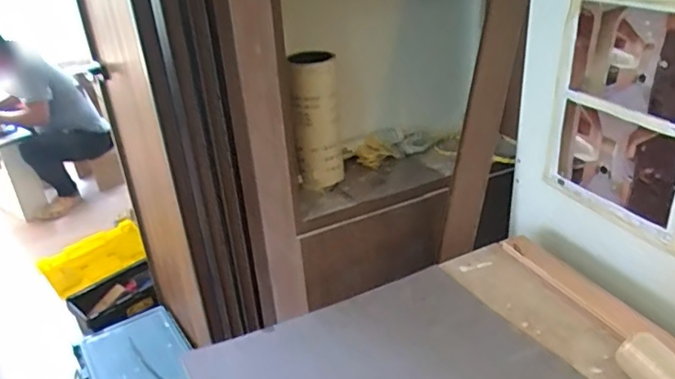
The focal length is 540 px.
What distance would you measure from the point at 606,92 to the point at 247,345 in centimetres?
77.5

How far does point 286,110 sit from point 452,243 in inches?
19.29

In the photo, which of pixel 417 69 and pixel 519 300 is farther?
pixel 417 69

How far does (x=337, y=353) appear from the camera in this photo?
2.653 feet

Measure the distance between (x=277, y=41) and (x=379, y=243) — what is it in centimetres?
56.5

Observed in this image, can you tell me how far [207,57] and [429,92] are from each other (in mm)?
678

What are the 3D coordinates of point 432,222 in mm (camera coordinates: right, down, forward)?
(252, 88, 1430)

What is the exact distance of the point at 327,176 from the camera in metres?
1.363

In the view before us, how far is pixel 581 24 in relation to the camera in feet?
3.288

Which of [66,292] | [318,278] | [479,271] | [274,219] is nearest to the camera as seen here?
[479,271]

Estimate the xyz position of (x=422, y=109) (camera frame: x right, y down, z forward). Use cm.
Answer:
(26.9, -25.3, 169.8)

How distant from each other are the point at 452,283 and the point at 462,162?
1.061 ft

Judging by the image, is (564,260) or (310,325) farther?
(564,260)

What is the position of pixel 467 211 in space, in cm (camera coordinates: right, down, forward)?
(29.4, 5.1, 122.6)

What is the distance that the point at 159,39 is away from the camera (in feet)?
4.868

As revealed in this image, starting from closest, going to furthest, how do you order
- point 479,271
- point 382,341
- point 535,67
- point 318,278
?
point 382,341 → point 479,271 → point 535,67 → point 318,278

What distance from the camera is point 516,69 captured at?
1.181 m

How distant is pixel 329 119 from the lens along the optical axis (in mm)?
1306

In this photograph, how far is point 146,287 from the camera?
2.181 m

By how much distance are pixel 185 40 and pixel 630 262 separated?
123.3 centimetres

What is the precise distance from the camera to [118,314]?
2119mm

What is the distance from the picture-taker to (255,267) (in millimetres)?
1688
